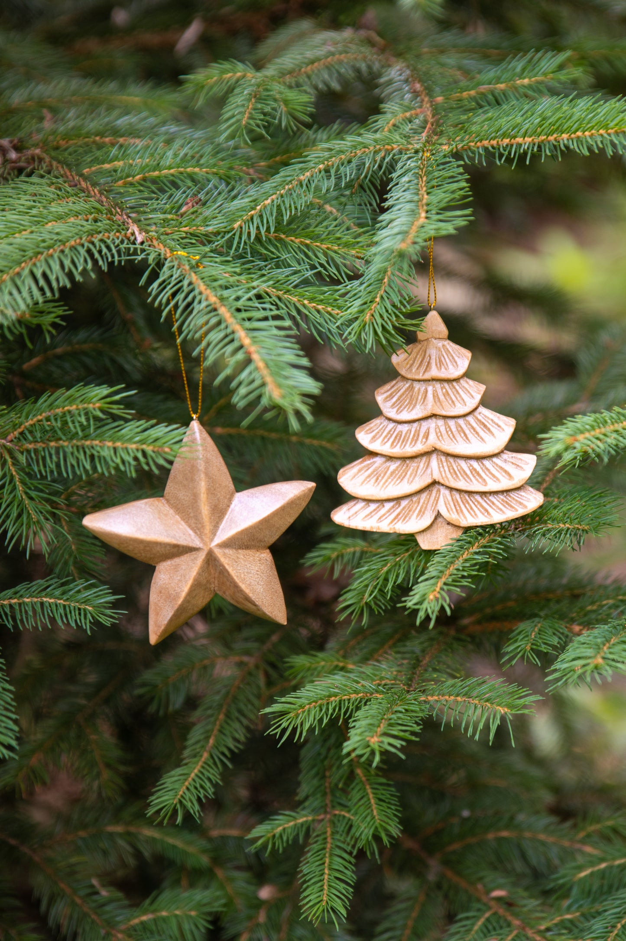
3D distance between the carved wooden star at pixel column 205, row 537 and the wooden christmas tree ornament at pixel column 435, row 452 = 10.2 cm
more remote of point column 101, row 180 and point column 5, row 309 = point column 101, row 180
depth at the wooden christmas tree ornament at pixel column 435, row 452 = 38.5 cm
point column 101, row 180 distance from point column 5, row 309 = 9.6 cm
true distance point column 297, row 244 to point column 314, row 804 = 24.2 cm
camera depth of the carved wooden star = 38.3 cm
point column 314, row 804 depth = 40.7 cm
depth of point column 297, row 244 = 37.7 cm
